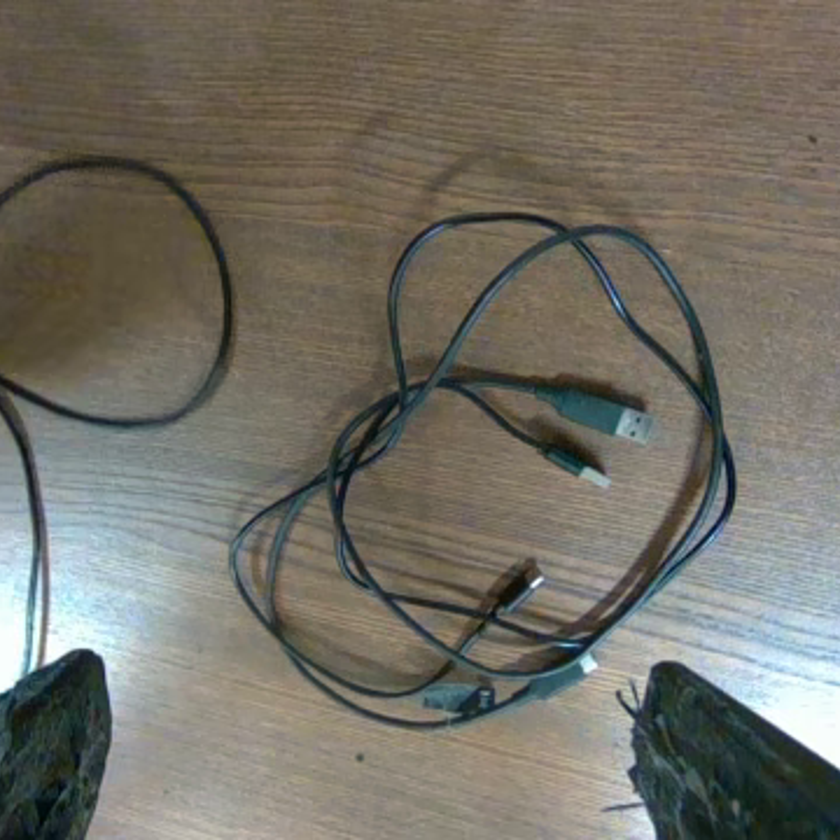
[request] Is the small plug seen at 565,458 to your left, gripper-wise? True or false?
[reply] false
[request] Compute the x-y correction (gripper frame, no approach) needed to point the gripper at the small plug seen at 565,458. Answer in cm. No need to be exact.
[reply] 8 cm to the right, 8 cm down
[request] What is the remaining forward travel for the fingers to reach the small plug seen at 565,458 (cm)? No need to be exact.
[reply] 22 cm
